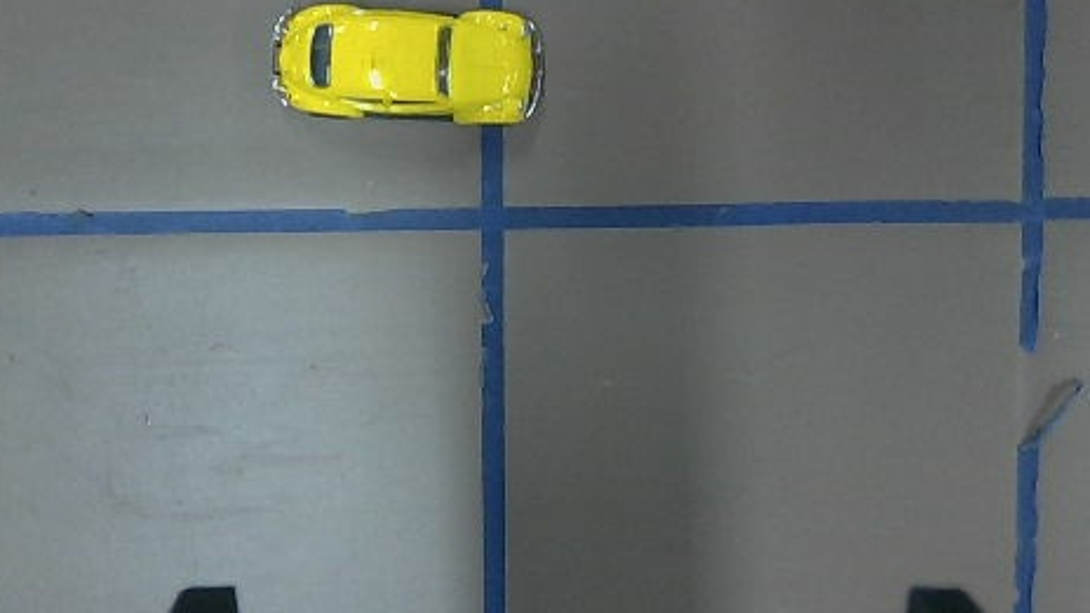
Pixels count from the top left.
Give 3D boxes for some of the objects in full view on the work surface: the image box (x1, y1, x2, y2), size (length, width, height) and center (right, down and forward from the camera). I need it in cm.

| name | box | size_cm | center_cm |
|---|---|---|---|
| yellow toy car | [272, 5, 543, 124] | [10.9, 4.5, 3.0] | [-5.7, -9.9, 44.2] |

